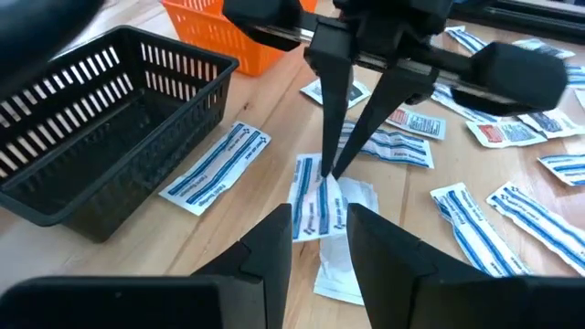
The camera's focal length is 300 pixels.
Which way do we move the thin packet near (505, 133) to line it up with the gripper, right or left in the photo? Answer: left
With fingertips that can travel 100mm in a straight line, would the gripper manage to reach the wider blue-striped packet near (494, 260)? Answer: no
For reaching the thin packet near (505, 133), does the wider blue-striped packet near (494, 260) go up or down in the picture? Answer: up
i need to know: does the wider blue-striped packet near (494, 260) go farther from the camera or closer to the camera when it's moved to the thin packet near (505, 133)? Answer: farther
